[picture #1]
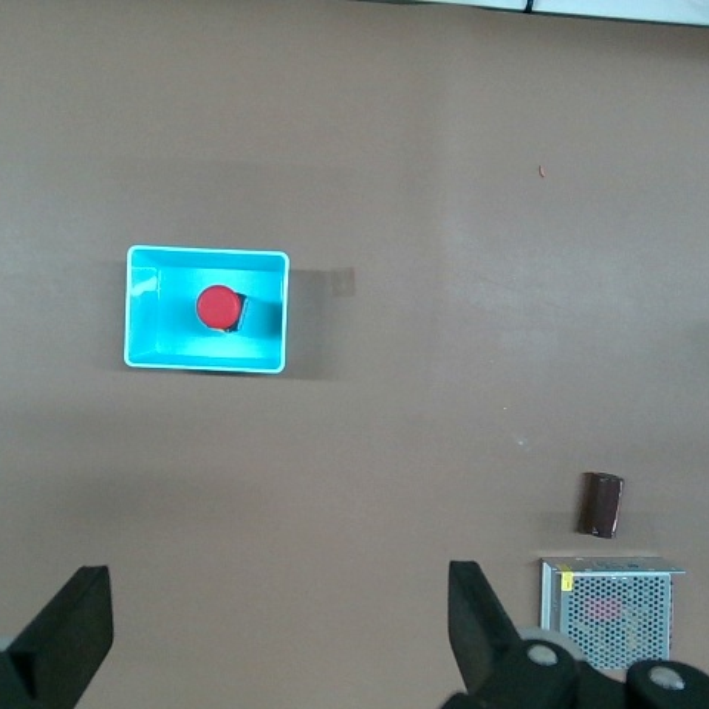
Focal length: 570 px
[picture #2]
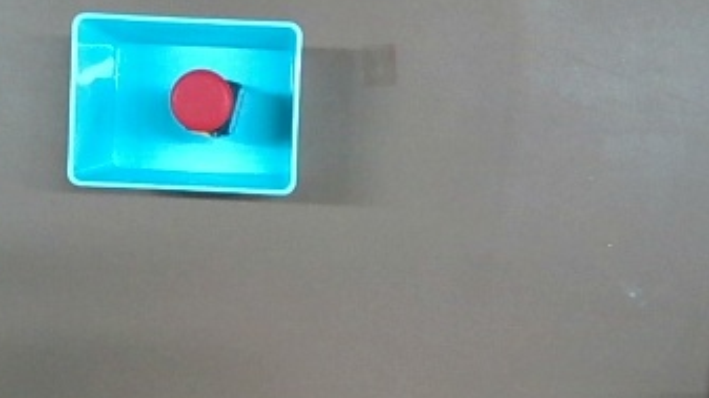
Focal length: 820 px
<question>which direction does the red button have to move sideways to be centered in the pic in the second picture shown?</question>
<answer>right</answer>
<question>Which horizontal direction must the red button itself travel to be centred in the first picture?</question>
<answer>right</answer>
